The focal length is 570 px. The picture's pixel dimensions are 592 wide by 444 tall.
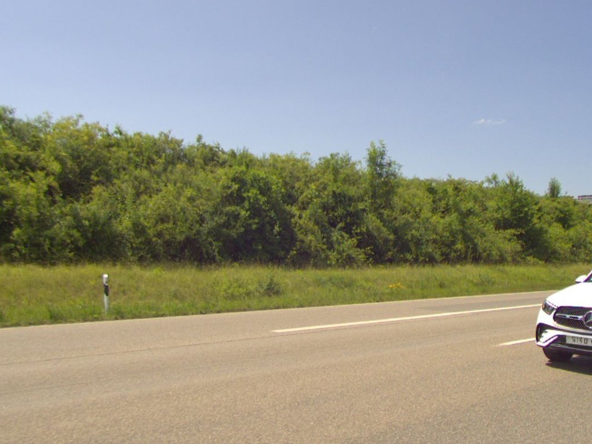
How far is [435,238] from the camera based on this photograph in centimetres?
3350

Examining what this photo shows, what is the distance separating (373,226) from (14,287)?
774 inches

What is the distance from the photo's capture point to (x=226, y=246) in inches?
997

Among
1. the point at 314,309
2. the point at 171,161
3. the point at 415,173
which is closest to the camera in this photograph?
the point at 314,309

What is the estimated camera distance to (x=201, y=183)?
26.2 meters

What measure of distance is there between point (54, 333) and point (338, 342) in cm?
554

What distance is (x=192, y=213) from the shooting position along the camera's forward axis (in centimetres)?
2457

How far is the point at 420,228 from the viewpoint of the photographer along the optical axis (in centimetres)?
3399

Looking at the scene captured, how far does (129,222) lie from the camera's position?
889 inches

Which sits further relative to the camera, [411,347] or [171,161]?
[171,161]

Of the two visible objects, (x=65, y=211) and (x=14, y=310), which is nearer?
(x=14, y=310)

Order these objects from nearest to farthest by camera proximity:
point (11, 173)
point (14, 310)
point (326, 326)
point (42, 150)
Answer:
point (326, 326), point (14, 310), point (11, 173), point (42, 150)

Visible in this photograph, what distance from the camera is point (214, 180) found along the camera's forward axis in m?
26.8

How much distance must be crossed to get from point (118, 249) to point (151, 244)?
1.29m

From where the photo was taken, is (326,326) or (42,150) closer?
(326,326)

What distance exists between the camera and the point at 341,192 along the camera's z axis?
3091 cm

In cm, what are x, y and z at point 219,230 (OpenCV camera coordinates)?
(-327, 34, 2473)

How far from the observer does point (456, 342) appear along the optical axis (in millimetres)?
9755

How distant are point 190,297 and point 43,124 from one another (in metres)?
11.2

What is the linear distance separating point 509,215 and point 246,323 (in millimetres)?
32522

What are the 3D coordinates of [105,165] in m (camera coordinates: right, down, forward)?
(-8.54, -2.44, 26.05)

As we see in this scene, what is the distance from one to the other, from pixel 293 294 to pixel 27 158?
40.3 ft

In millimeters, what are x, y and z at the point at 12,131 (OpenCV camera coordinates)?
(-11884, -3637, 24457)
